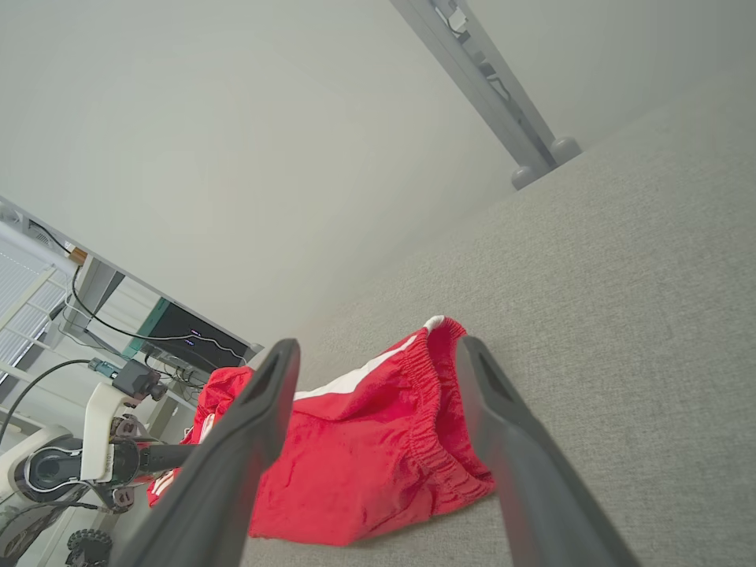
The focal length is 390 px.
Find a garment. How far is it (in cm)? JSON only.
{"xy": [378, 467], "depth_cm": 25.5}
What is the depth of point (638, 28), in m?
0.48
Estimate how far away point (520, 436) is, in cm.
7.1
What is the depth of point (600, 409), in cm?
19.6
